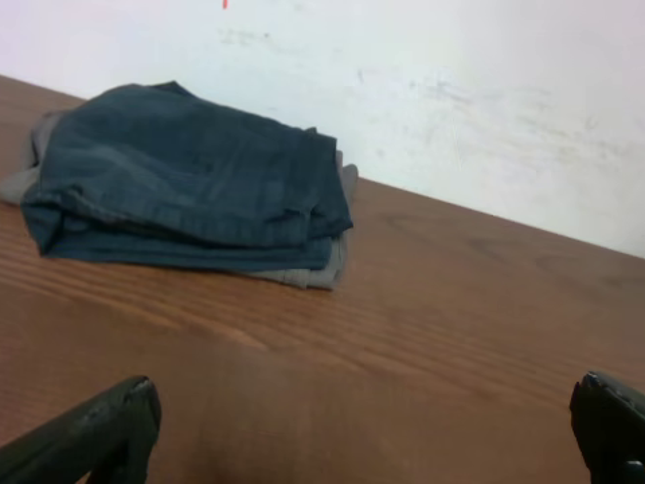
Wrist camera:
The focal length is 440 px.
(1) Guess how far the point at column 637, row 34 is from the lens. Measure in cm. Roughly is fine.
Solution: 47
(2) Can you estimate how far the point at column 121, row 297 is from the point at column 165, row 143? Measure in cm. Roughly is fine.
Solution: 17
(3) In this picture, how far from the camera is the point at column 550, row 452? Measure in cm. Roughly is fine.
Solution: 29
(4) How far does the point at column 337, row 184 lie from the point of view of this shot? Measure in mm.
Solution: 464
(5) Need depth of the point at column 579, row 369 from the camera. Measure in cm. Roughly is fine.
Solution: 37
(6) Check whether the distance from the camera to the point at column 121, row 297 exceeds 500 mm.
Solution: nope
